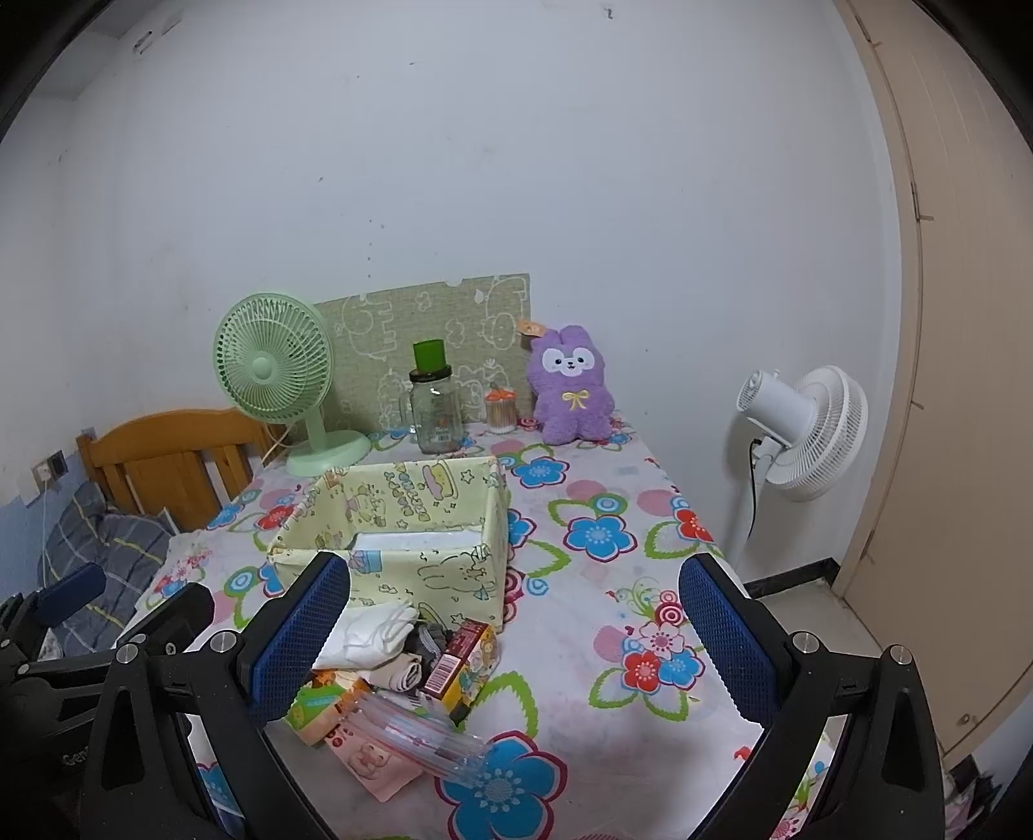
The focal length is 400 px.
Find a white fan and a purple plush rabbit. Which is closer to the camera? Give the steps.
White fan: at (815, 424), depth ≈ 58.6 cm
Purple plush rabbit: at (565, 369), depth ≈ 65.4 cm
Compare the depths: 58.6 < 65.4
Closer to the camera: white fan
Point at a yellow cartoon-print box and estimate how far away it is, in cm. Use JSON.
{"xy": [421, 532], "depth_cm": 43.6}
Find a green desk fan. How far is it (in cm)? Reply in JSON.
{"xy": [274, 351], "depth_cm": 49.6}
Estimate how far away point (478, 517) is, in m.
0.43
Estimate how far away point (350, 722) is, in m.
0.22
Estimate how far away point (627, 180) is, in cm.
61.2
